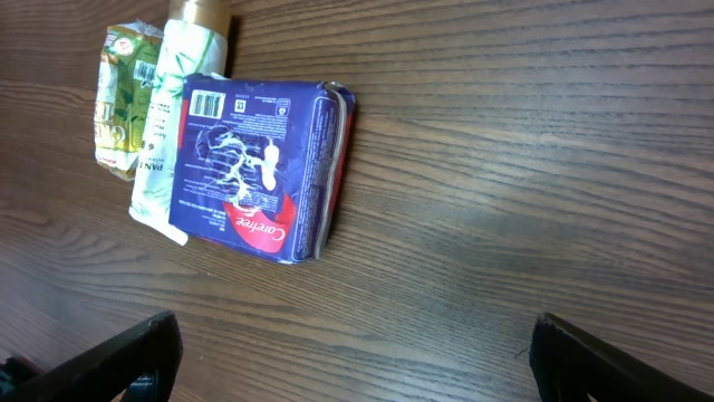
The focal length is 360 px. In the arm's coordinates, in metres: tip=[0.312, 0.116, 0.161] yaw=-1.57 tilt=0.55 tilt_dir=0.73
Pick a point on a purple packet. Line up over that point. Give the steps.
Purple packet: at (263, 128)
Where the gripper would land: (447, 243)
Offset right in the image ~ -0.112 m
Offset up in the image ~ 0.077 m
Image right, in the arm's axes = (cos(yaw), sin(yaw)) = (cos(-1.57), sin(-1.57)) = (0.001, -1.000)
Image up, in the arm's axes = (-sin(yaw), cos(yaw)) = (1.000, 0.001)
Move = offset right * image right + offset up * image up = -0.112 * (0.001, -1.000) + 0.077 * (1.000, 0.001) = (0.077, 0.112) m
Goal = tip + move = (0.312, 0.116) + (0.077, 0.112) = (0.389, 0.228) m
Length of the move = sqrt(0.077**2 + 0.112**2) = 0.136 m
Lined up already (within 0.02 m)? 0.136 >= 0.02, so no
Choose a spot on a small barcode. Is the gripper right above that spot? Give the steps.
Small barcode: at (206, 101)
Where the gripper would land: (447, 243)
Offset right in the image ~ -0.162 m
Offset up in the image ~ 0.100 m
Image right, in the arm's axes = (cos(yaw), sin(yaw)) = (cos(-1.57), sin(-1.57)) = (0.001, -1.000)
Image up, in the arm's axes = (-sin(yaw), cos(yaw)) = (1.000, 0.001)
Move = offset right * image right + offset up * image up = -0.162 * (0.001, -1.000) + 0.100 * (1.000, 0.001) = (0.100, 0.162) m
Goal = tip + move = (0.312, 0.116) + (0.100, 0.162) = (0.412, 0.278) m
Length of the move = sqrt(0.100**2 + 0.162**2) = 0.190 m
Lined up (within 0.02 m)? 0.190 >= 0.02, so no
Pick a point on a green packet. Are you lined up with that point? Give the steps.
Green packet: at (132, 44)
Where the gripper would land: (447, 243)
Offset right in the image ~ -0.257 m
Offset up in the image ~ 0.159 m
Image right, in the arm's axes = (cos(yaw), sin(yaw)) = (cos(-1.57), sin(-1.57)) = (0.001, -1.000)
Image up, in the arm's axes = (-sin(yaw), cos(yaw)) = (1.000, 0.001)
Move = offset right * image right + offset up * image up = -0.257 * (0.001, -1.000) + 0.159 * (1.000, 0.001) = (0.159, 0.257) m
Goal = tip + move = (0.312, 0.116) + (0.159, 0.257) = (0.471, 0.373) m
Length of the move = sqrt(0.159**2 + 0.257**2) = 0.302 m
Lined up (within 0.02 m)? 0.302 >= 0.02, so no
